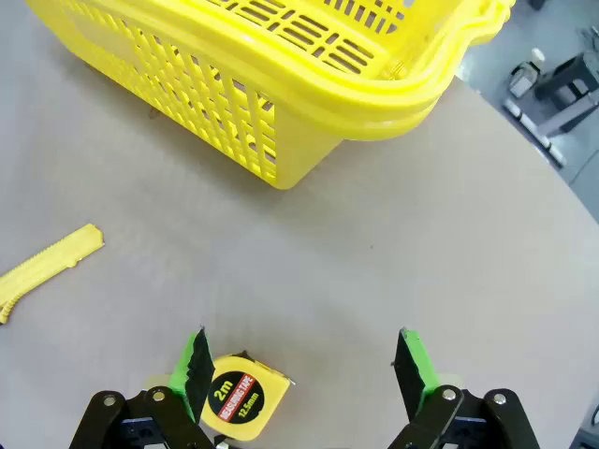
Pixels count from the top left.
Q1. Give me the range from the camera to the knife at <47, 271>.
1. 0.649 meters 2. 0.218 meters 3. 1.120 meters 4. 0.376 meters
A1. 2

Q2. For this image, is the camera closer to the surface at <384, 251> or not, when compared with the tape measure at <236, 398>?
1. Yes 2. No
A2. 2

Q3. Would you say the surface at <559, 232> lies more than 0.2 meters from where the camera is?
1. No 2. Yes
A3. 2

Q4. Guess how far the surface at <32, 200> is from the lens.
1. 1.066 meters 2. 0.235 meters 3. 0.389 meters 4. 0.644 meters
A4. 2

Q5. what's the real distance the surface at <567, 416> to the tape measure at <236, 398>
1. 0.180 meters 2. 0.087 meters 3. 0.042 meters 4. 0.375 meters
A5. 4

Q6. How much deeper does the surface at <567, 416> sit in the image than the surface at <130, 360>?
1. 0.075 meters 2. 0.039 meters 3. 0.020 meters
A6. 2

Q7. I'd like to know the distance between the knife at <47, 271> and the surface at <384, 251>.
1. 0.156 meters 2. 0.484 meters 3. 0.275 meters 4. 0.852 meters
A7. 3

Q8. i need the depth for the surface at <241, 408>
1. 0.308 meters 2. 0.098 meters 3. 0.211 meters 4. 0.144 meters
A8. 3

